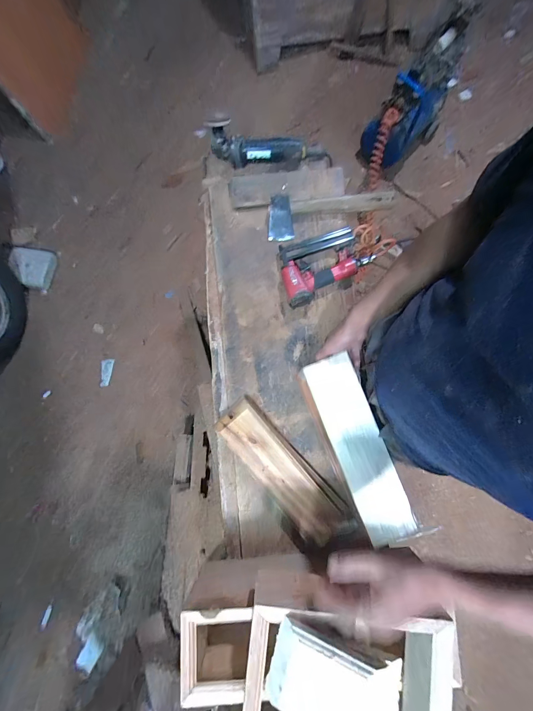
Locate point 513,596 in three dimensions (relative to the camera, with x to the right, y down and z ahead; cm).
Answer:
(27.3, 26.5, 30.4)

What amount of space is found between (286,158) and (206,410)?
2.740 feet

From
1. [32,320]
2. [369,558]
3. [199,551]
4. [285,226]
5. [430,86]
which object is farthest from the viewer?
[32,320]

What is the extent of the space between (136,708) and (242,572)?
89.7 cm

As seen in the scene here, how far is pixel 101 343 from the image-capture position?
1748mm

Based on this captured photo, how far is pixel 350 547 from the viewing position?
713mm

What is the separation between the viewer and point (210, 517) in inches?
45.04

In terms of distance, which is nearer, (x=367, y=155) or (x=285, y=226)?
(x=285, y=226)

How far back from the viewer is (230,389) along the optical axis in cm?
79.1

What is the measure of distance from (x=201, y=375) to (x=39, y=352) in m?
0.898

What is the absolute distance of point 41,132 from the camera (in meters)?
2.090

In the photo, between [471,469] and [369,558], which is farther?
[369,558]

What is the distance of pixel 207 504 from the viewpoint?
1.176m

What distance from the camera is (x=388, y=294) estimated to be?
532 millimetres

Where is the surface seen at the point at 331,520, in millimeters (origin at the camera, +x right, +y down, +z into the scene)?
(159, 399, 697)

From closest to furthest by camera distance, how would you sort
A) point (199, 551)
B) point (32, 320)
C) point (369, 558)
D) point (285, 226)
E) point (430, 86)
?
point (369, 558) < point (285, 226) < point (199, 551) < point (430, 86) < point (32, 320)

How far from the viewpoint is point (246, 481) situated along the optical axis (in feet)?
2.502

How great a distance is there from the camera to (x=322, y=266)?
2.766 feet

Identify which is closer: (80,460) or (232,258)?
(232,258)

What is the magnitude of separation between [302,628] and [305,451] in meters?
0.388

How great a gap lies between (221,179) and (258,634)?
108.1 centimetres

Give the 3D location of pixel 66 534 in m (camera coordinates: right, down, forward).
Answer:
(-1.034, 0.940, 1.588)

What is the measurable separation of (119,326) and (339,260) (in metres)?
1.428
